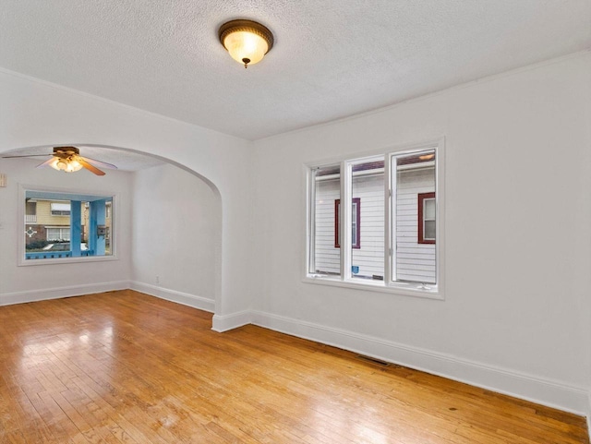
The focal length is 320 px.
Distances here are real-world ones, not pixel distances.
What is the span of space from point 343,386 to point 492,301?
58.9 inches

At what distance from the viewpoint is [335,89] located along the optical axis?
119 inches

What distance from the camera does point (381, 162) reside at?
3625 millimetres

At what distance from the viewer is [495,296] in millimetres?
2789

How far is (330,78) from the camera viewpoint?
2.83 m

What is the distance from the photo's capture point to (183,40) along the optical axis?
2242mm

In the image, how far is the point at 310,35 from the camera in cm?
219

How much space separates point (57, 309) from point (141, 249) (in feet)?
6.18

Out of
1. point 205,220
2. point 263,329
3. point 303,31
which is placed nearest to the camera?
point 303,31

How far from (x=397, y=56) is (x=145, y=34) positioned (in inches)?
70.9

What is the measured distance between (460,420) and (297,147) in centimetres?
331

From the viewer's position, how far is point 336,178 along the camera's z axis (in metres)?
4.05

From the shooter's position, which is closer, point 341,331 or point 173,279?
point 341,331

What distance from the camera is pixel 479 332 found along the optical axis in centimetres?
287

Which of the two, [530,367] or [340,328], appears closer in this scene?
[530,367]

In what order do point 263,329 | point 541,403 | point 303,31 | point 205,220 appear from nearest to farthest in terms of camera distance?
point 303,31 → point 541,403 → point 263,329 → point 205,220

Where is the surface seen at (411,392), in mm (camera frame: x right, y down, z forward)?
(981, 1447, 2752)

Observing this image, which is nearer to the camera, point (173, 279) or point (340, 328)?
point (340, 328)

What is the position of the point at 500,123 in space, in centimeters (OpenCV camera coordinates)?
(175, -84, 278)

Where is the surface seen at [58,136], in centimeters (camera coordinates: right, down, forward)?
(-214, -78, 294)

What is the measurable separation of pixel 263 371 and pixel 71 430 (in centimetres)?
155

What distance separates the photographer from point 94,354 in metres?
3.56

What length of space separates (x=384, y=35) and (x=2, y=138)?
3.06 metres
